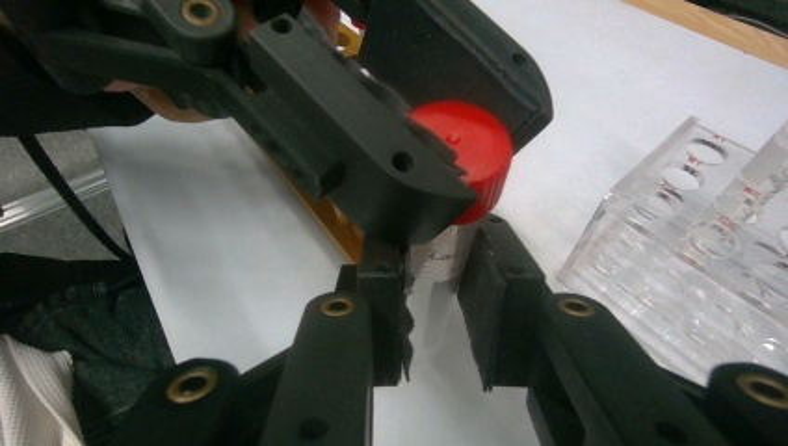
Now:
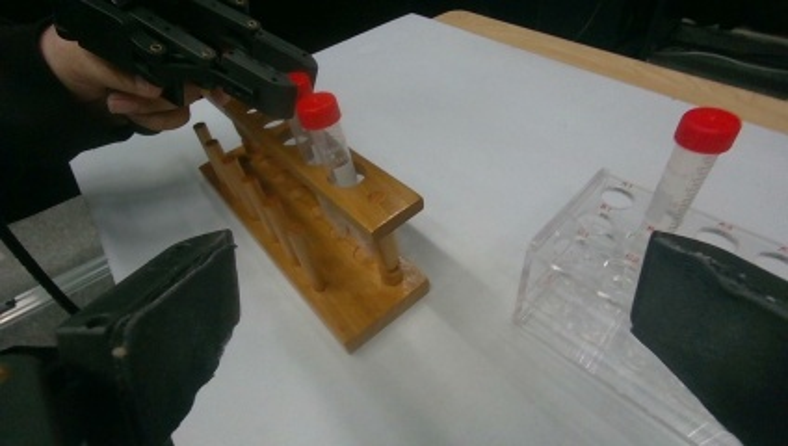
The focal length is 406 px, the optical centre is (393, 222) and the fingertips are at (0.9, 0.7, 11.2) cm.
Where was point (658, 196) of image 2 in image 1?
[763, 158]
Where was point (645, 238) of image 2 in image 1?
[740, 200]
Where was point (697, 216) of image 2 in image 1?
out of view
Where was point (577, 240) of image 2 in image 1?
[657, 194]
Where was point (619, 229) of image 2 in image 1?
[708, 186]
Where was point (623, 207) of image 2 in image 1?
[714, 162]
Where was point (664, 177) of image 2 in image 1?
[774, 140]
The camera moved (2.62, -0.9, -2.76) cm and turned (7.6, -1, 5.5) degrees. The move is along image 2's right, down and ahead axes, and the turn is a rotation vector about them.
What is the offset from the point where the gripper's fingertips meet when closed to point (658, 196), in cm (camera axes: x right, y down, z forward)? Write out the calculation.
In image 1: (763, 158)
Lens distortion: small
Corrected for the turn = (763, 158) rotated by (-7.6, 1, -5.5) degrees = (764, 176)
Shift in x = 764 − 658 = 106 px
Pixels from centre = 764 − 393 = 371 px
Depth = (focal length × move right − pixels from centre × move ahead) ÷ shift = (406 × 2.62 − 371 × (-2.76)) ÷ 106 = (1063.72 − (-1023.96)) ÷ 106 = 2087.68 ÷ 106 = 19.7 cm
Right of the camera ≈ 13.1 cm
Down from the camera ≈ -1.3 cm
Offset = (right, down, depth) − fingertips = (13.1, -1.3, 19.7) − (0.9, 0.7, 11.2) = (12.2, -2.0, 8.5) cm
Would the fingertips close on that exact spot? no
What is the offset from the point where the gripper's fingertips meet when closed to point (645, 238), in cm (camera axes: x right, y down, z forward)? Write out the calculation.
In image 1: (740, 200)
Lens distortion: small
Corrected for the turn = (740, 200) rotated by (-7.6, 1, -5.5) degrees = (750, 220)
Shift in x = 750 − 645 = 105 px
Pixels from centre = 750 − 393 = 357 px
Depth = (focal length × move right − pixels from centre × move ahead) ÷ shift = (406 × 2.62 − 357 × (-2.76)) ÷ 105 = (1063.72 − (-985.32)) ÷ 105 = 2049.04 ÷ 105 = 19.5 cm
Right of the camera ≈ 12.3 cm
Down from the camera ≈ 0.8 cm
Offset = (right, down, depth) − fingertips = (12.3, 0.8, 19.5) − (0.9, 0.7, 11.2) = (11.4, 0.1, 8.3) cm
Would the fingertips close on that exact spot? no
